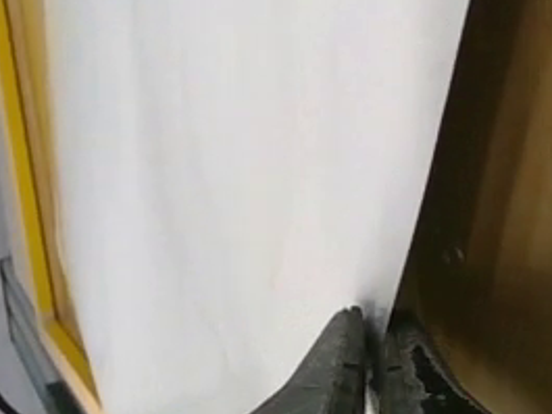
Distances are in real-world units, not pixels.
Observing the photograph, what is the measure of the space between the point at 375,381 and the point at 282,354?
82 mm

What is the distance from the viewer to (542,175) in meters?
0.123

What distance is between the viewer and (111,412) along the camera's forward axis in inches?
15.06

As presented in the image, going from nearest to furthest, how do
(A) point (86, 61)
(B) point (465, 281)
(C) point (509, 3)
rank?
1. (C) point (509, 3)
2. (B) point (465, 281)
3. (A) point (86, 61)

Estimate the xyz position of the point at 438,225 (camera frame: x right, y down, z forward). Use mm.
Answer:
(28, 3, 149)

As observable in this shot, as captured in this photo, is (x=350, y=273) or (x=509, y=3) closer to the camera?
(x=509, y=3)

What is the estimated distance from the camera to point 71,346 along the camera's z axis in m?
0.473

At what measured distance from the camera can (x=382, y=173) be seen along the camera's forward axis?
154 mm

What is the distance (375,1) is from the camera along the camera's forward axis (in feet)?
0.485

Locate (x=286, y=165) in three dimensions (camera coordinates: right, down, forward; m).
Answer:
(0.003, -0.009, 0.192)

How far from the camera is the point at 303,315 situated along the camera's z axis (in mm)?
197

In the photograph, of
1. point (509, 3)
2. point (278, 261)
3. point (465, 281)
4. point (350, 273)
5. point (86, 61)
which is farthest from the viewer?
point (86, 61)

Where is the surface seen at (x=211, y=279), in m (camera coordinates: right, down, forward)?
(-0.016, 0.020, 0.249)

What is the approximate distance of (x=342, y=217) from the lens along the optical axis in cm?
17.2

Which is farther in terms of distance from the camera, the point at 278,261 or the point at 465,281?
the point at 278,261

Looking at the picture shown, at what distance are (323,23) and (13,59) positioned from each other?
32.6 cm

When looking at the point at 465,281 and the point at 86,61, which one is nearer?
the point at 465,281

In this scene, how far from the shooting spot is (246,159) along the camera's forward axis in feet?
0.696

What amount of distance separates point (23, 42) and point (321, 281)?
12.14 inches

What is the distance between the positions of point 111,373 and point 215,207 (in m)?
0.159

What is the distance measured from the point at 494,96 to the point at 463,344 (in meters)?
0.043

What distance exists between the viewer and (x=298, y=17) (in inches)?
6.89

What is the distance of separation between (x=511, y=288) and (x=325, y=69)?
5.8 centimetres
